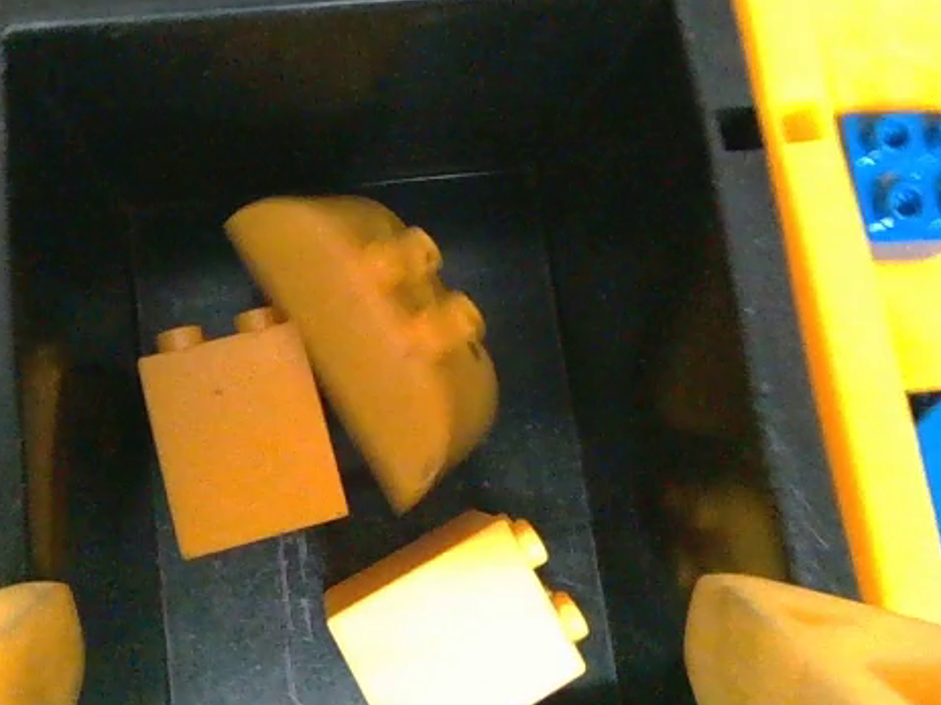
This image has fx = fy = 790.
**Someone faces the lens and wants the blue lego at (923, 198). Starting from the yellow lego at (450, 630), which way should they reach, their left or right?**
Left

**Gripper shoves the blue lego at (923, 198) sideways, camera view: which way does it go, right or left?**
Right

